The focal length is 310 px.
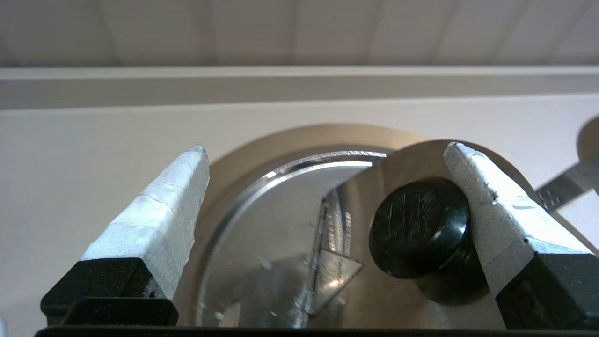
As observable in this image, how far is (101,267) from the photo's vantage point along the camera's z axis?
0.063 m

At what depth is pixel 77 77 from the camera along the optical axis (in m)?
0.285
